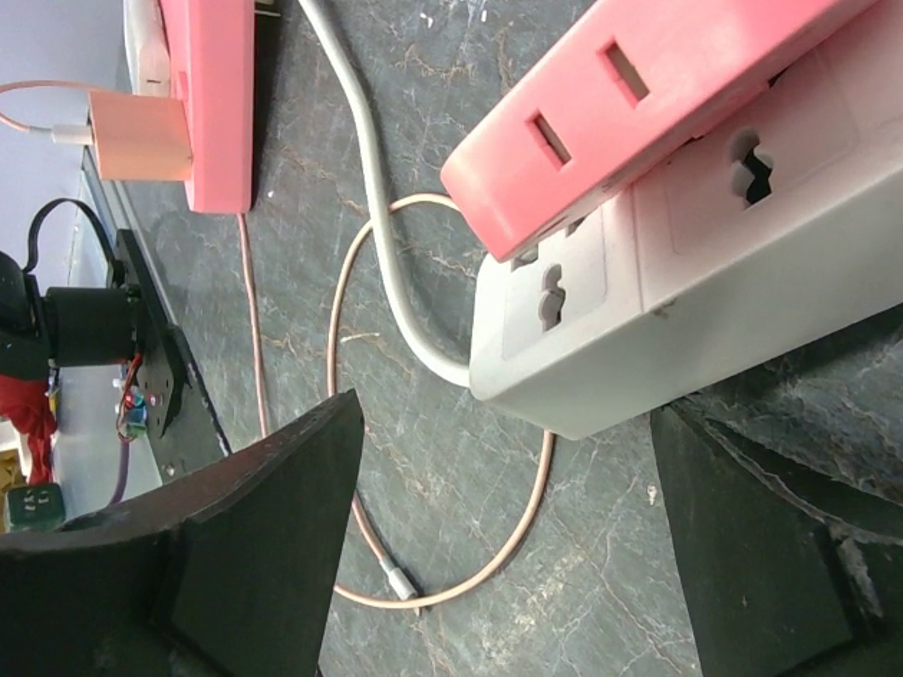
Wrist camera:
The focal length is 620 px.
After trading the spots of the white power strip and the socket, which way would the socket have moved in the picture, right or left? -> right
With only the camera's flash as light, would the pink adapter receive less flash light than the plug? -> no
Which of the white power strip or the pink adapter sits with a smaller gap to the image's upper border? -> the pink adapter
Using only one horizontal arrow key, which one, right or left, walks a crosshair from the white power strip onto the socket? -> left
The arm nudges the plug directly toward the pink adapter. In which image direction does the plug move, right or left? -> right
If the robot pushed the plug sideways toward the pink adapter, would it push to the left or right, as seen by the camera? -> right
